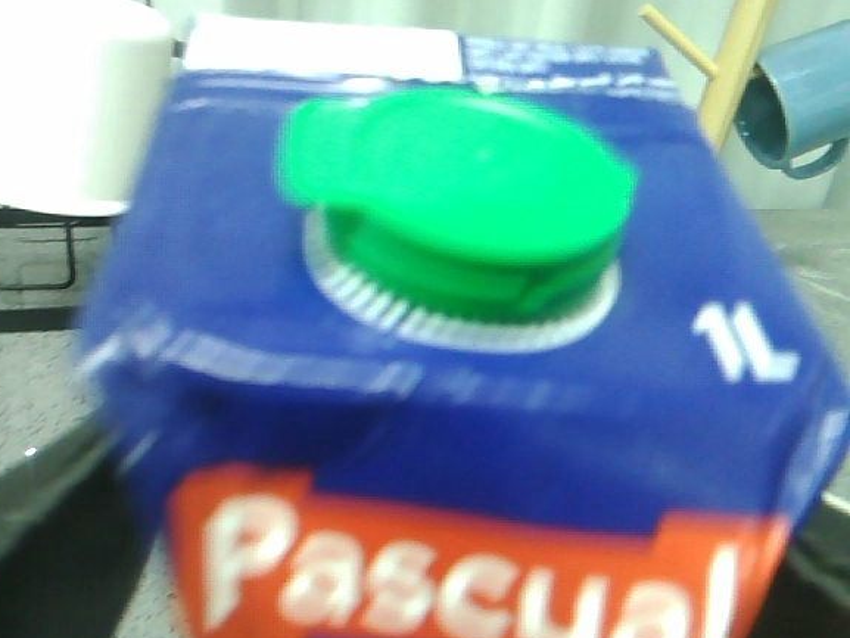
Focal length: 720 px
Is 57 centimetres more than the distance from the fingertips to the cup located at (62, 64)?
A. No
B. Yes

B. Yes

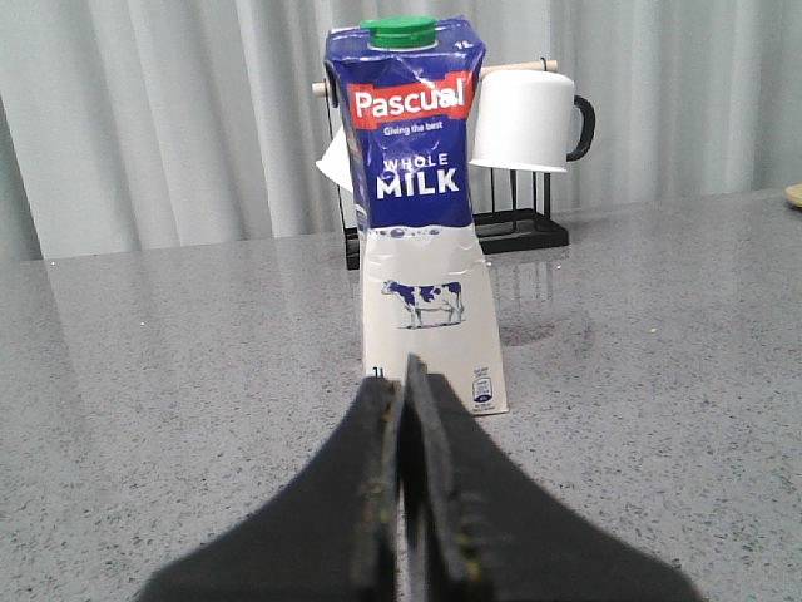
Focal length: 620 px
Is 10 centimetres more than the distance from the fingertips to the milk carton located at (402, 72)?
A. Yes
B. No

B. No

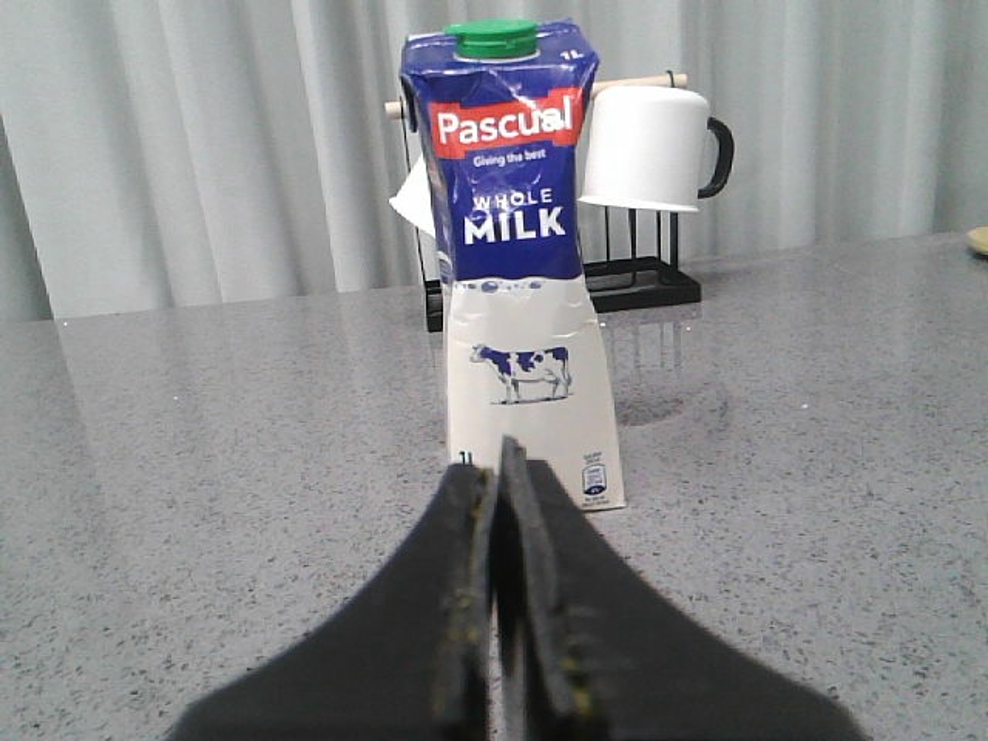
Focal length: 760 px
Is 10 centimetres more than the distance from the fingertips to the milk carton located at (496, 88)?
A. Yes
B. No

B. No

